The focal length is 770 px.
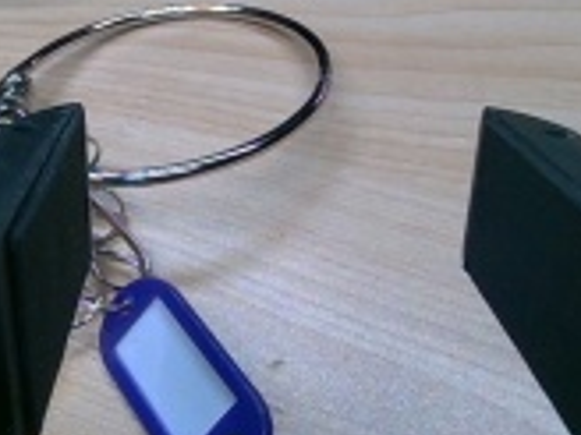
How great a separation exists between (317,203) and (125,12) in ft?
0.33

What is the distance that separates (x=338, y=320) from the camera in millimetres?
160

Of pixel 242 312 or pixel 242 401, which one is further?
pixel 242 312

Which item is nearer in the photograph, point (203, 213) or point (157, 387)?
point (157, 387)

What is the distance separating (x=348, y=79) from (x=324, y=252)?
5.6 centimetres

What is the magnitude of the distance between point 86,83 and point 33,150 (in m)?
0.13

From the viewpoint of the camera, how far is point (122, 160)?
19.2 centimetres

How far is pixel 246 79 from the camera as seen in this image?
0.21 metres

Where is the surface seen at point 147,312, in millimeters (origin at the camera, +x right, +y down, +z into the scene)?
(-29, 19, 154)

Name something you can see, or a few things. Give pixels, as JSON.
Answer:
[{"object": "key ring", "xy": [178, 93]}]

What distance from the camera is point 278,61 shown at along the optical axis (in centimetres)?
21.2

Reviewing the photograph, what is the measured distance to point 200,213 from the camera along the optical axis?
0.18 metres

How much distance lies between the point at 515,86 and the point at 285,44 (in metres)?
0.06

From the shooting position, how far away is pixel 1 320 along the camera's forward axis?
70mm

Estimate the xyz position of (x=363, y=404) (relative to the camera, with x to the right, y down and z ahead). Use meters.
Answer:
(0.013, 0.034, 0.149)

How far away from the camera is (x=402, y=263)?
0.550 ft

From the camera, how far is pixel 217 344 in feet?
0.47

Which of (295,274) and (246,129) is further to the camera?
(246,129)
